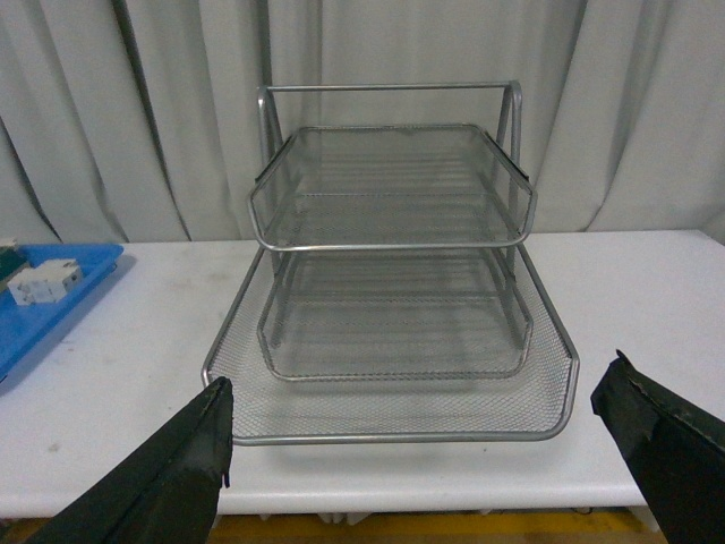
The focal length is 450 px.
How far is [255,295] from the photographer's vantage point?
408 mm

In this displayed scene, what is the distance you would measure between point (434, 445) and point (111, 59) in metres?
0.613

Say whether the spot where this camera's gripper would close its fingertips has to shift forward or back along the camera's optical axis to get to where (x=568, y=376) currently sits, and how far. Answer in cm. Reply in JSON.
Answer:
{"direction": "forward", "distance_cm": 19.1}

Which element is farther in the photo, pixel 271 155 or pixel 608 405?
pixel 271 155

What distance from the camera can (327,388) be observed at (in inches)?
18.11

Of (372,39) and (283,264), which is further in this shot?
(372,39)

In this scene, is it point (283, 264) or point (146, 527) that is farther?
point (283, 264)

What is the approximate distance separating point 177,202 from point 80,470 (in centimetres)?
43.0

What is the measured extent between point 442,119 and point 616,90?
0.792 ft

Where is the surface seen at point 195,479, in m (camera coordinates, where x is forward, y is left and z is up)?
(0.080, 0.030, -0.036)

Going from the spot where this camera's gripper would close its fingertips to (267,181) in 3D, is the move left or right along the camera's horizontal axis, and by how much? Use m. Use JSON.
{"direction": "left", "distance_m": 0.108}

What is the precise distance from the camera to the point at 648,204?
689mm

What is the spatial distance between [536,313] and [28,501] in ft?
1.456

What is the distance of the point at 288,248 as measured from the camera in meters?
0.391

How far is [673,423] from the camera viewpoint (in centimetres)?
7.8

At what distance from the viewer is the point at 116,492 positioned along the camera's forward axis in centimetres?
6.6

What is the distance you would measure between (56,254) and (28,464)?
0.400 meters

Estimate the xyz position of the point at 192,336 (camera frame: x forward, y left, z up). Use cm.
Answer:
(54.7, 20.8, -7.1)

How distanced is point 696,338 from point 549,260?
0.214 m

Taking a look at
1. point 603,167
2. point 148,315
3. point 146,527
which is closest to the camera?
point 146,527

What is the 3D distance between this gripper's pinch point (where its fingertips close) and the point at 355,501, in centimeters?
30.3

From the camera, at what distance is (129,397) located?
46.2 cm

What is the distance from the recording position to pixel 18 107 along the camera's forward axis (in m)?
0.619

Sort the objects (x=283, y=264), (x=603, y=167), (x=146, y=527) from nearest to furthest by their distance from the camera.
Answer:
1. (x=146, y=527)
2. (x=283, y=264)
3. (x=603, y=167)

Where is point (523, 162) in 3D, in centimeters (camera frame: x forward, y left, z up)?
(68.5, -24.5, 17.5)

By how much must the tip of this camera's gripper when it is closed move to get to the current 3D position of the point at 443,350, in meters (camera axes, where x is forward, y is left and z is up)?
(0.409, -0.083, -0.060)

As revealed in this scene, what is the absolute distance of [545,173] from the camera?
2.253 ft
